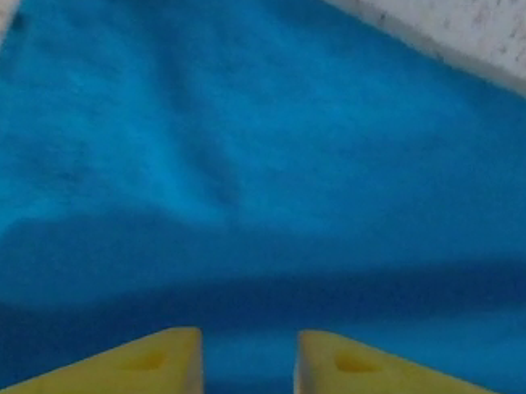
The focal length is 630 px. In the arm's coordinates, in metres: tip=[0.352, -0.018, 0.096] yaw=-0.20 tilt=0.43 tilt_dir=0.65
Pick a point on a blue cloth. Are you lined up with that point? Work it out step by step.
Blue cloth: at (194, 149)
Going straight down, the gripper lands at: (165, 221)
Offset right in the picture ≈ 0.007 m
Offset up in the picture ≈ 0.020 m
Picture right, in the arm's axes = (cos(yaw), sin(yaw)) = (cos(-0.20), sin(-0.20)) = (0.980, -0.199)
Picture up, in the arm's axes = (-sin(yaw), cos(yaw)) = (0.199, 0.980)
Move = offset right * picture right + offset up * picture up = 0.007 * (0.980, -0.199) + 0.020 * (0.199, 0.980) = (0.011, 0.018) m
Goal = tip + move = (0.352, -0.018) + (0.011, 0.018) = (0.363, 0.000) m
Length of the move = sqrt(0.011^2 + 0.018^2) = 0.021 m
Lined up (within 0.02 m)? 0.021 >= 0.02, so no
